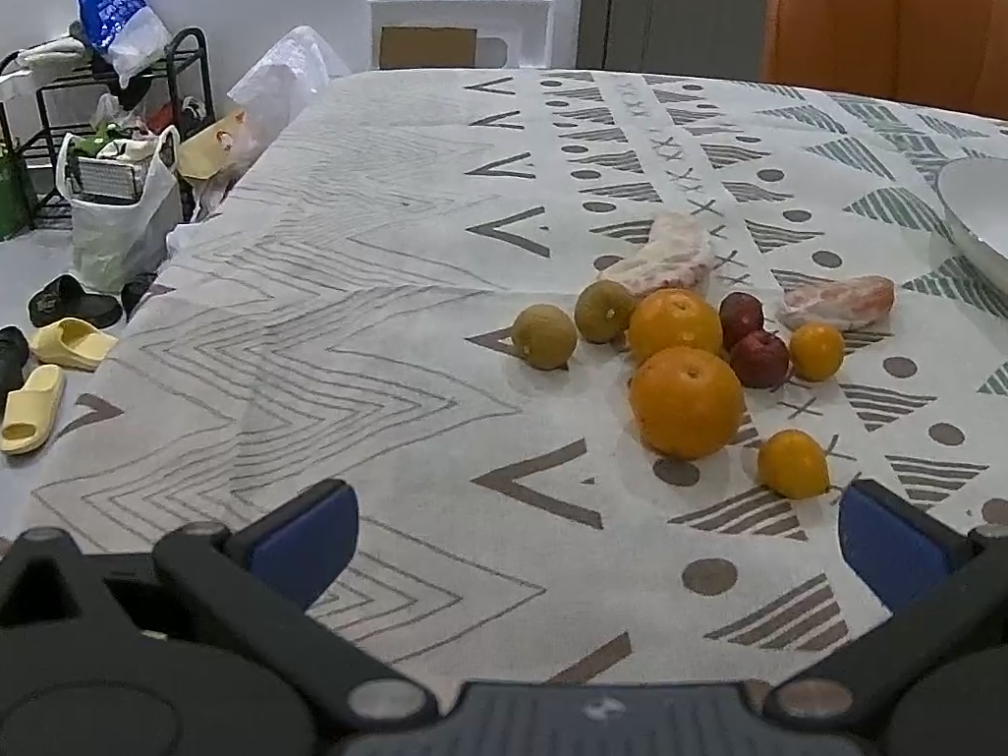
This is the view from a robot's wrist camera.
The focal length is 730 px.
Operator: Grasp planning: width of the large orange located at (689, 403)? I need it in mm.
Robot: About 40 mm.
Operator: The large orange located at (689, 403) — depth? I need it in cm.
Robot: About 25.3 cm.
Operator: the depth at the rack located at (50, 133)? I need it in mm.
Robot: About 1650 mm.
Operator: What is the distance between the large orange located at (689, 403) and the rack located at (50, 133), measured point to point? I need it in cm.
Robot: About 223.9 cm.
